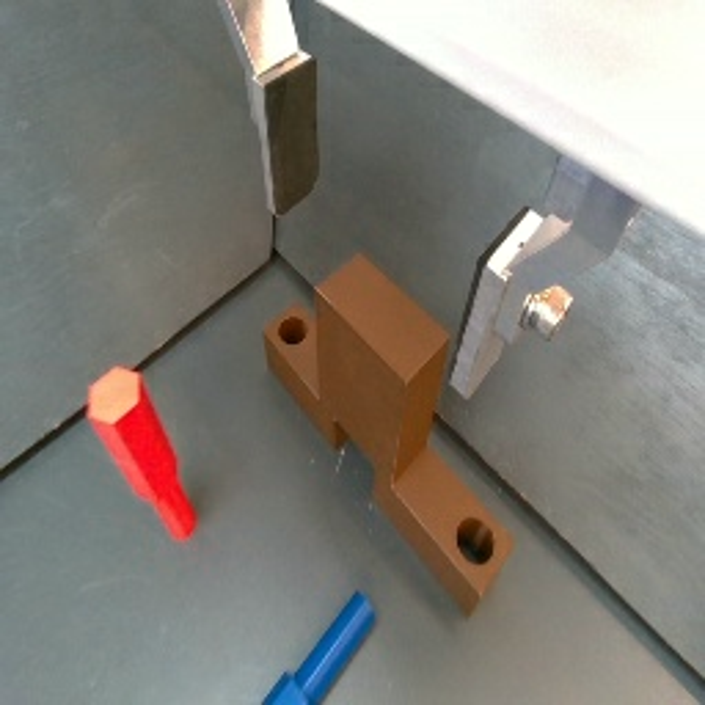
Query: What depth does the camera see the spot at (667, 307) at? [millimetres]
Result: 224 mm.
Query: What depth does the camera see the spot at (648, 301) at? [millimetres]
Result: 229 mm.
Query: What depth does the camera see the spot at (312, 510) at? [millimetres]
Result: 262 mm.
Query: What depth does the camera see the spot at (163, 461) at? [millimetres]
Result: 207 mm.
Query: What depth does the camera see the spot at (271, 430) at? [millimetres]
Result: 289 mm.
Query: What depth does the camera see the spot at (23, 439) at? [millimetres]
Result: 271 mm.
